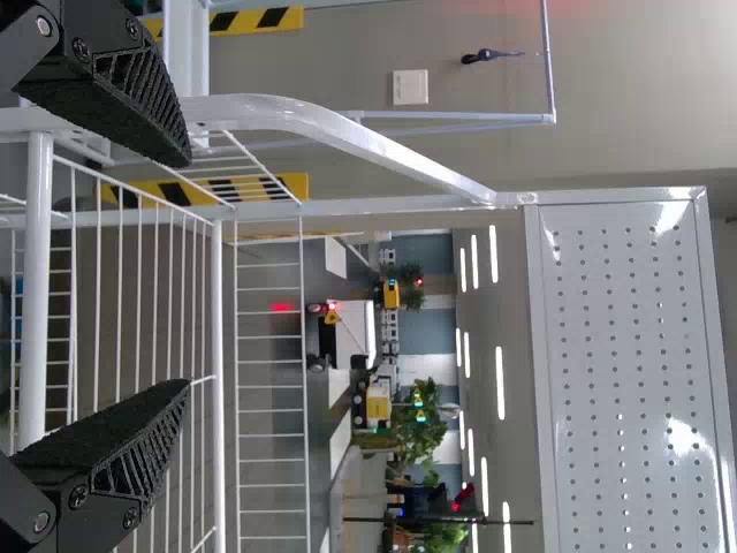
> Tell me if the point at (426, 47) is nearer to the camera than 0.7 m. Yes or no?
No
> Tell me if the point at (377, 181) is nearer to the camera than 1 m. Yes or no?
No
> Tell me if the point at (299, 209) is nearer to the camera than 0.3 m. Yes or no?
No
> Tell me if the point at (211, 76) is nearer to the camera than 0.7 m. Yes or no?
No
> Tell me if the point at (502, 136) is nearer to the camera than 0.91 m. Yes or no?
No
